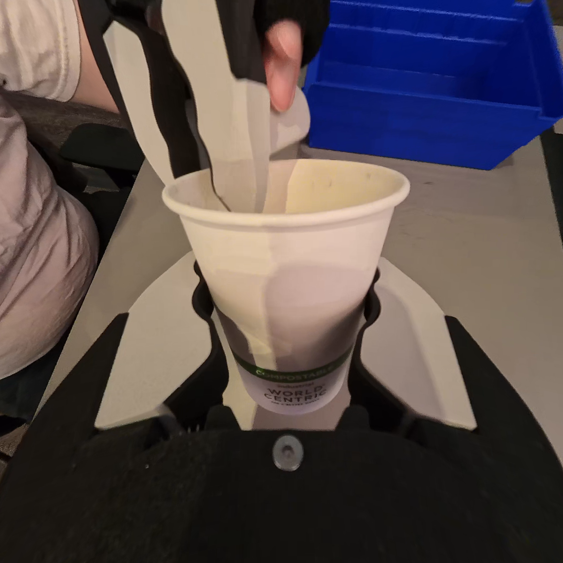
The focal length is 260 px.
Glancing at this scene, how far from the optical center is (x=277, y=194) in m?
0.13

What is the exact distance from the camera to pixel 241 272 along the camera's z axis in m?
0.08

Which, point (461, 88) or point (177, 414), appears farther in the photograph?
point (461, 88)

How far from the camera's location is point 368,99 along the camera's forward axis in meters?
0.28

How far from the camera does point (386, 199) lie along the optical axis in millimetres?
69

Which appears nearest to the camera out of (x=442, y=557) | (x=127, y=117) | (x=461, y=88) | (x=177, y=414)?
(x=442, y=557)

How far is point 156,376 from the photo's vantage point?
0.222 feet

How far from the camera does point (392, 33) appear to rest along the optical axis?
1.217 feet

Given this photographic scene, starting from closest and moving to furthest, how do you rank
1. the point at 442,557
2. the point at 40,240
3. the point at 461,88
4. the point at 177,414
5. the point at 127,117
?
the point at 442,557, the point at 177,414, the point at 127,117, the point at 40,240, the point at 461,88

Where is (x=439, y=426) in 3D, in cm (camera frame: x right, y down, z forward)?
(3.5, 3.2, 5.7)

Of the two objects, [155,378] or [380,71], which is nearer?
[155,378]

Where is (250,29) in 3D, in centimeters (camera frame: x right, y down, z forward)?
(-0.9, -7.6, 7.6)

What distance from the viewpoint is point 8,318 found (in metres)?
0.34

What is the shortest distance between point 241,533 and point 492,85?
58.4 centimetres

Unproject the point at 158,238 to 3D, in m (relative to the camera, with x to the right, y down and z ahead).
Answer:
(-0.158, -0.056, 0.334)

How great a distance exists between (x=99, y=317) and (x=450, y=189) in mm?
479

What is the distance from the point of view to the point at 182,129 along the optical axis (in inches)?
4.61

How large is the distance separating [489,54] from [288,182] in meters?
0.50

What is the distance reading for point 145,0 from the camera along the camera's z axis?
10.1cm

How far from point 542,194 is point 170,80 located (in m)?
0.48

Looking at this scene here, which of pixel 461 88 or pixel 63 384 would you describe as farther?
pixel 461 88

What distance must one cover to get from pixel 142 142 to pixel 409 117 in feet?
1.00

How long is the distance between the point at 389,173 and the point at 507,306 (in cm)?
31.6
